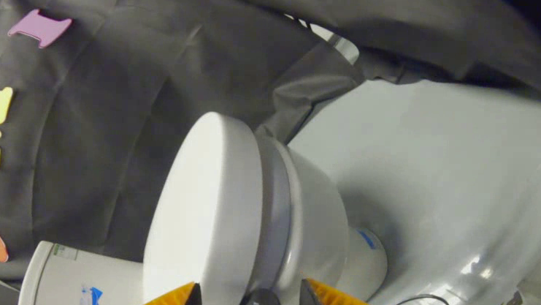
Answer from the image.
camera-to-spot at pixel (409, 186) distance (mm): 434
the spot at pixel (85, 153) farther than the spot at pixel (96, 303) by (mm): 432
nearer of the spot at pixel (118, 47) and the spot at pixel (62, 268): spot at pixel (62, 268)
